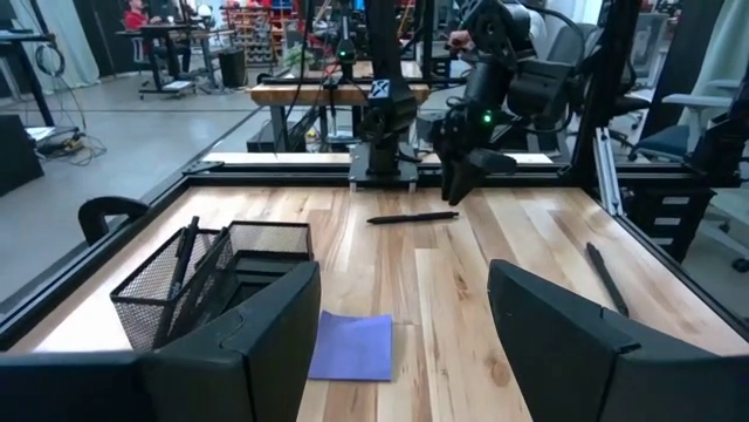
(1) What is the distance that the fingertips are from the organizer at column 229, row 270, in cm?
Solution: Approx. 33.9 cm
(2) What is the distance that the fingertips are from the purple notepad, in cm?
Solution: Approx. 28.5 cm
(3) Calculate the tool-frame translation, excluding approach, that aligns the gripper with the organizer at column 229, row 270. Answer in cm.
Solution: 16.7 cm left / 13.8 cm down
